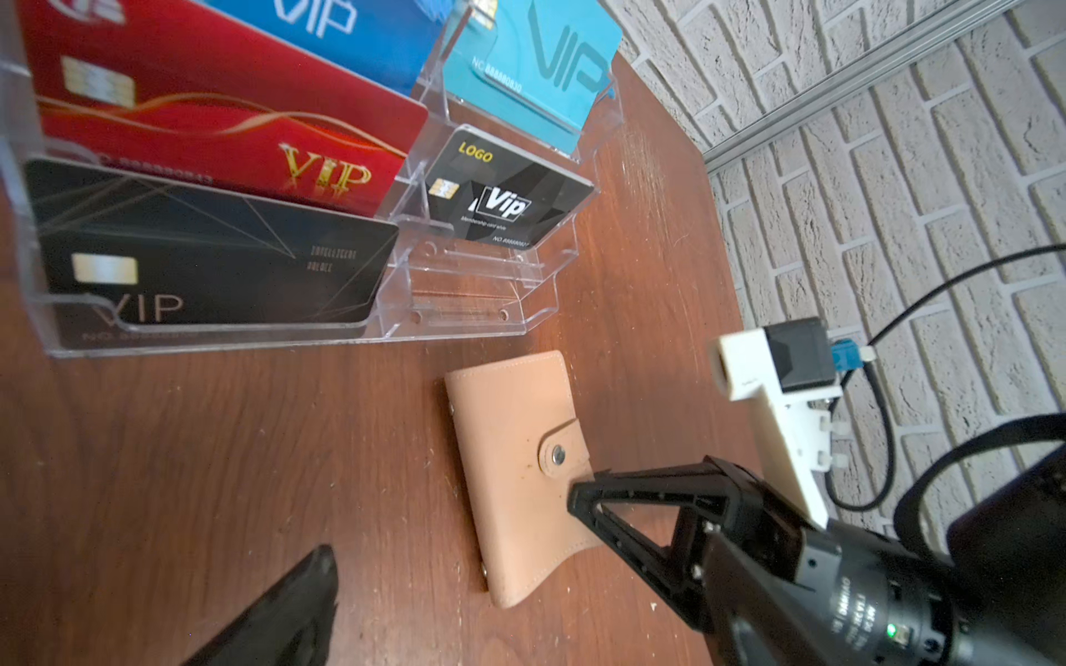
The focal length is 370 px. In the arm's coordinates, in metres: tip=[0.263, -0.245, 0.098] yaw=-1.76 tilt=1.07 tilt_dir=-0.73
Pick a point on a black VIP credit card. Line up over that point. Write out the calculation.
Black VIP credit card: at (501, 195)
Spot straight below the gripper: (372, 544)
Error right in the picture ≈ 0.015 m
Error up in the picture ≈ 0.138 m
Picture right, in the arm's axes = (cos(yaw), sin(yaw)) = (cos(-1.76), sin(-1.76)) = (-0.188, -0.982)
Picture up, in the arm's axes = (-sin(yaw), cos(yaw)) = (0.982, -0.188)
Move = error right * picture right + error up * picture up = 0.015 * (-0.188, -0.982) + 0.138 * (0.982, -0.188) = (0.133, -0.041) m
Goal = tip + move = (0.263, -0.245) + (0.133, -0.041) = (0.396, -0.286) m
Distance to move = sqrt(0.133^2 + (-0.041)^2) = 0.139 m
Lined up before the move (within 0.02 m)? 0.139 >= 0.02, so no
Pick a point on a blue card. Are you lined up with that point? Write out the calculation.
Blue card: at (527, 65)
Spot straight below the gripper: (372, 544)
Error right in the picture ≈ 0.002 m
Error up in the picture ≈ 0.176 m
Picture right, in the arm's axes = (cos(yaw), sin(yaw)) = (cos(-1.76), sin(-1.76)) = (-0.188, -0.982)
Picture up, in the arm's axes = (-sin(yaw), cos(yaw)) = (0.982, -0.188)
Move = error right * picture right + error up * picture up = 0.002 * (-0.188, -0.982) + 0.176 * (0.982, -0.188) = (0.172, -0.035) m
Goal = tip + move = (0.263, -0.245) + (0.172, -0.035) = (0.435, -0.280) m
Distance to move = sqrt(0.172^2 + (-0.035)^2) = 0.176 m
Lined up (within 0.02 m)? 0.176 >= 0.02, so no
